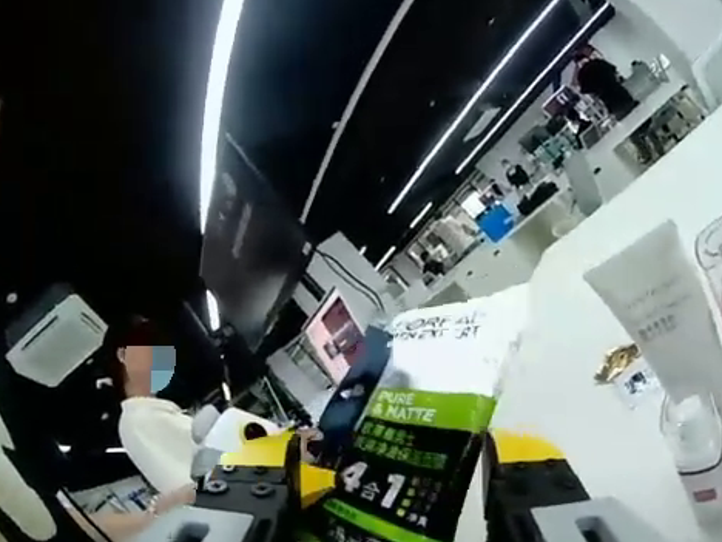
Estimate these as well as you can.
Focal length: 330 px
- depth of the point at column 273, row 252
- Roughly 0.70 meters.
- depth of the point at column 441, row 14
- Roughly 2.48 meters.
- depth of the point at column 411, row 453
- Roughly 0.11 meters.
- depth of the point at column 520, row 127
- Roughly 4.98 meters.
